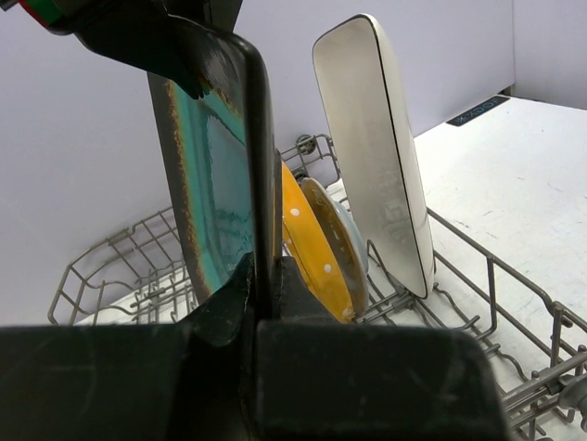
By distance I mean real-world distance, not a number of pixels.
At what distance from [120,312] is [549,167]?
0.627 m

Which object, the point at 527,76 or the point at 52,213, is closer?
the point at 52,213

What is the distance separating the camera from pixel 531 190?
0.442 meters

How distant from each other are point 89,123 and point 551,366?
0.543 m

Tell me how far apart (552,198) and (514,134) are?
164 mm

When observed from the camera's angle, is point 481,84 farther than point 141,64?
Yes

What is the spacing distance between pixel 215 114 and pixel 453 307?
0.302 m

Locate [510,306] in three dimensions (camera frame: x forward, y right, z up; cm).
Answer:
(33.6, 20.0, -7.9)

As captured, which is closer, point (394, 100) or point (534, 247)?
point (394, 100)

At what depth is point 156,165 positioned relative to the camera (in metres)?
0.521

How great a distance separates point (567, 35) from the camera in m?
0.548

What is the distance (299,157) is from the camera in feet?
1.890

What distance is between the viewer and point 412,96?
610 millimetres

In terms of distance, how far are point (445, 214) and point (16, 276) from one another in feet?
1.968

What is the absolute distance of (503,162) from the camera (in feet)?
1.643

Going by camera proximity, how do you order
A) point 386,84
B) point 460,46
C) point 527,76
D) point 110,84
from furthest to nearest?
point 527,76, point 460,46, point 110,84, point 386,84

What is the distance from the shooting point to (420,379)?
3.1 centimetres

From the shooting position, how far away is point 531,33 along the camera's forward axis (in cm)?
59.6

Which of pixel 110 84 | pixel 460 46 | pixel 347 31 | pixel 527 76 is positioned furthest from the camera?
pixel 527 76

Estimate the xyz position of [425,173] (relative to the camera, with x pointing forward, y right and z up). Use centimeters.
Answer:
(54.5, 19.6, 7.0)

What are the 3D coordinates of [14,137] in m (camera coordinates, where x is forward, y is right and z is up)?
(0.440, -0.346, 0.102)

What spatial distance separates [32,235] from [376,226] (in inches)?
18.28

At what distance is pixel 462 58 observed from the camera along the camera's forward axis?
0.611 metres
